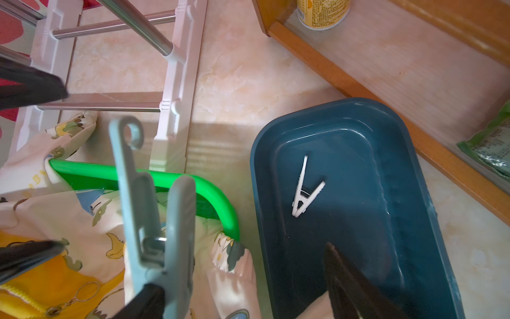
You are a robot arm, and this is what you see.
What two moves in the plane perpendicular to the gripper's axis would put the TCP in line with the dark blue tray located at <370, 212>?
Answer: 14.5 centimetres to the right / 7.6 centimetres down
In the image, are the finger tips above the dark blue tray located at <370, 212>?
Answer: no
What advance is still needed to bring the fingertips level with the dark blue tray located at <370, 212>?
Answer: around 11.1 centimetres
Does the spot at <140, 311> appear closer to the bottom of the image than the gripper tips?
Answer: yes
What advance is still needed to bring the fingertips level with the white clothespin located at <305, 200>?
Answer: around 13.1 centimetres
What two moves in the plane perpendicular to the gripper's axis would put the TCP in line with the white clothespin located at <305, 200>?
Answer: 6.6 centimetres to the right / 7.4 centimetres down
